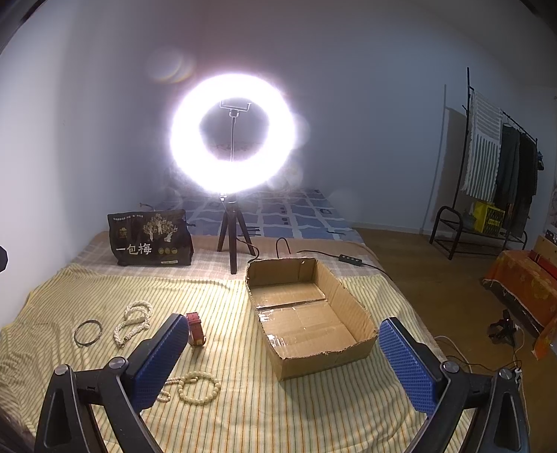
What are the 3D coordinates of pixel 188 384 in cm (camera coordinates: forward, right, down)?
(25.9, -13.4, 22.7)

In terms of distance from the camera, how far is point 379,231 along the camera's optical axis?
6.523 ft

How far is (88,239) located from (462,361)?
152.9 cm

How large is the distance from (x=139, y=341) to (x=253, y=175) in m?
0.438

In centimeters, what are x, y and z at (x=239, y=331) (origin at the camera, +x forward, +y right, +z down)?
(37.4, -7.1, 18.5)

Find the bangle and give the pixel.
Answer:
(89, 332)

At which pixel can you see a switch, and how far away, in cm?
[351,259], 64.8 cm

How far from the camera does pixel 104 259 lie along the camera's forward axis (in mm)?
545

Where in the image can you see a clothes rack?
(500,168)

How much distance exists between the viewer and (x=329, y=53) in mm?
1458

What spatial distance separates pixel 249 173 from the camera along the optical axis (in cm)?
54.3

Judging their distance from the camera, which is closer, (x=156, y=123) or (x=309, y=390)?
(x=309, y=390)

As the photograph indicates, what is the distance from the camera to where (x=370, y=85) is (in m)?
1.553

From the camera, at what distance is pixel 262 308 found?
0.434 metres

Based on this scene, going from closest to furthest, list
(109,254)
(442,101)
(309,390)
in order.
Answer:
(309,390) < (109,254) < (442,101)

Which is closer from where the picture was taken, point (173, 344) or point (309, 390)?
point (173, 344)

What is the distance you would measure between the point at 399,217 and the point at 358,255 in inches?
62.66

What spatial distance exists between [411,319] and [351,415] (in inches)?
10.81

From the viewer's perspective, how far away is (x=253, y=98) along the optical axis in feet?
1.521

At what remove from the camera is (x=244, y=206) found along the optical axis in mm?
1170

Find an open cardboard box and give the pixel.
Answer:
(310, 317)
